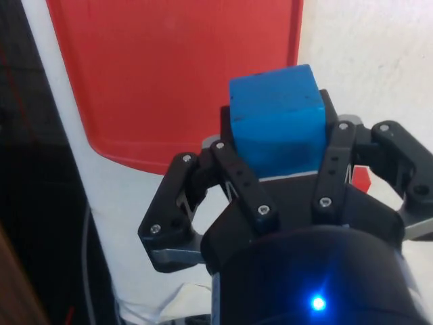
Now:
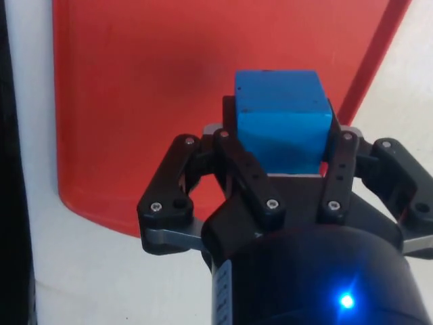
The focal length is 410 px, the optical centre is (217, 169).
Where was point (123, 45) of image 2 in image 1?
[102, 15]
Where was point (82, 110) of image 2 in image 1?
[88, 71]
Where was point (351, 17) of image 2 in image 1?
out of view
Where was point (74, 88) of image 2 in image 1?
[77, 55]
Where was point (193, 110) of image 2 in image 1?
[168, 58]
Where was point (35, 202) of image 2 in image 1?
[78, 153]
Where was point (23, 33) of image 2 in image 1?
[36, 19]
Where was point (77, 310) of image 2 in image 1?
[132, 246]
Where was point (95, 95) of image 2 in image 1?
[93, 58]
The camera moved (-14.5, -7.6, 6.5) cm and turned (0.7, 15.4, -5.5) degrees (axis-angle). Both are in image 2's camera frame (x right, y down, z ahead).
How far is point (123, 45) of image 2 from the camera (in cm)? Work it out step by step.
In image 1: (102, 15)
Lens distortion: small
Corrected for the turn = (102, 15) rotated by (-0.7, -15.4, 5.5) degrees = (-11, -14)
Shift in x = -11 - 123 = -134 px
Pixels from centre = -11 - 217 = -228 px
Depth = (focal length * move right - pixels from centre * move ahead) / shift = (410 * (-14.5) - (-228) * 6.5) / (-134) = (-5945 - (-1482)) / (-134) = -4463 / (-134) = 33.3 cm
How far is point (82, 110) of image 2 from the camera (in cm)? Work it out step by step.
In image 1: (88, 71)
Lens distortion: small
Corrected for the turn = (88, 71) rotated by (-0.7, -15.4, 5.5) degrees = (-35, 45)
Shift in x = -35 - 82 = -117 px
Pixels from centre = -35 - 217 = -252 px
Depth = (focal length * move right - pixels from centre * move ahead) / shift = (410 * (-14.5) - (-252) * 6.5) / (-117) = (-5945 - (-1638)) / (-117) = -4307 / (-117) = 36.8 cm
